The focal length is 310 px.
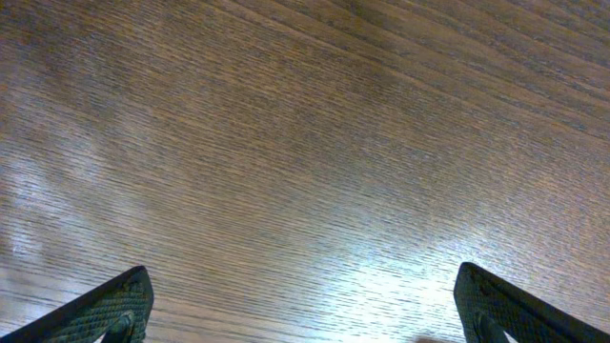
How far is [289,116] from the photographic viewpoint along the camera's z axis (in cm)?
12.9

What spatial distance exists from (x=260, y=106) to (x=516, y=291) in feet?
0.339

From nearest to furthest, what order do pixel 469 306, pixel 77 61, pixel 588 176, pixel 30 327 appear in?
pixel 30 327, pixel 469 306, pixel 77 61, pixel 588 176

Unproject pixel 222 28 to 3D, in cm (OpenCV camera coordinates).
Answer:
(-3.2, -5.4, 11.6)

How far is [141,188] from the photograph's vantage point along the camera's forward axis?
5.41 inches

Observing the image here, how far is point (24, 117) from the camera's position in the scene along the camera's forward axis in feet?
0.411

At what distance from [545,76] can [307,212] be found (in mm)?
116

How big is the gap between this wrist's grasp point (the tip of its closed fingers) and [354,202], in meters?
0.057

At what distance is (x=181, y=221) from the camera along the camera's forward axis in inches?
5.66

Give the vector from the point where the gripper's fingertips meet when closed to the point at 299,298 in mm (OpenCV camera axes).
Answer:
(-2, 32, 66)

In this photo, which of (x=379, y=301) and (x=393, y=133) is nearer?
(x=393, y=133)

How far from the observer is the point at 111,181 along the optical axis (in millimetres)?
136

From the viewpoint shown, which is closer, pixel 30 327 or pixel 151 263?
pixel 30 327

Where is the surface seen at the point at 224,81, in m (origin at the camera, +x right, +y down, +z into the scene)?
(-0.032, -0.036, 0.123)

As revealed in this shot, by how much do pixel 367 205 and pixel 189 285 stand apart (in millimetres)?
98

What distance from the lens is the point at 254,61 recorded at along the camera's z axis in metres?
0.121

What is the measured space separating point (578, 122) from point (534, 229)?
0.053 meters

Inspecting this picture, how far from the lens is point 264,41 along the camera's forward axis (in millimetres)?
118

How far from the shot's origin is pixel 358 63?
12.2 cm

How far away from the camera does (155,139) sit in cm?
13.0

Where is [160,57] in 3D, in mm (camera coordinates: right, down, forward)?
(-56, -44, 119)

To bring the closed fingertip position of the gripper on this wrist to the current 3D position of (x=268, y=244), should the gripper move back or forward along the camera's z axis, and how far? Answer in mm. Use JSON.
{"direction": "forward", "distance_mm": 54}

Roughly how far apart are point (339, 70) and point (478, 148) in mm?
71

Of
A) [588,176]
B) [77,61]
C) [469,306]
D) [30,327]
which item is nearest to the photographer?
[30,327]

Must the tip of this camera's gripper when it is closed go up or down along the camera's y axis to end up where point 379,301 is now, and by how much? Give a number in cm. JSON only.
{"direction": "down", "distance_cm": 3.5}

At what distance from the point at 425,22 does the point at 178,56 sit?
0.096 m

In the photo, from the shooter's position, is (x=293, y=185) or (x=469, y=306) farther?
(x=293, y=185)
